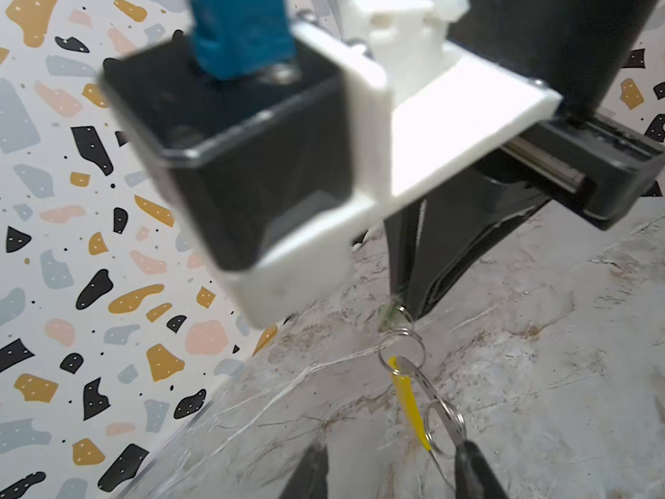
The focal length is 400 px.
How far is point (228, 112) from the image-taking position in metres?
0.061

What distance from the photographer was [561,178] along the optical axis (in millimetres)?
97

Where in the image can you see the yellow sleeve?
(409, 402)

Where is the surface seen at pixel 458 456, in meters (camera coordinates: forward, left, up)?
(0.088, -0.029, -0.044)

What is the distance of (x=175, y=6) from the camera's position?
58.9 centimetres

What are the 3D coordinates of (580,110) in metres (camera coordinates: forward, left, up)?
(0.106, -0.072, 0.038)

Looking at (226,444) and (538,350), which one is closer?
(538,350)

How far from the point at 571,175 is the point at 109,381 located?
0.603 meters

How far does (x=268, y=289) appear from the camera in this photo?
7.9 cm

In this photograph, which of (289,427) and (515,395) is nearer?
(515,395)

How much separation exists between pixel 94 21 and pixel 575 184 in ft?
2.010

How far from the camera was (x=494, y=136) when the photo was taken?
0.288ft

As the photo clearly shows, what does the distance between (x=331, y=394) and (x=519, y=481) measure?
0.240 meters

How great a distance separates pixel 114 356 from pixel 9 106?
295 mm

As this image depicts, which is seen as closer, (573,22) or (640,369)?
(573,22)

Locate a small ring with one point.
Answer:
[442,429]

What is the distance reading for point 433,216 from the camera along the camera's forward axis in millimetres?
128

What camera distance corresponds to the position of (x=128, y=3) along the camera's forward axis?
55.4cm

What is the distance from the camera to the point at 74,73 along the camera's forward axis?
52.5cm
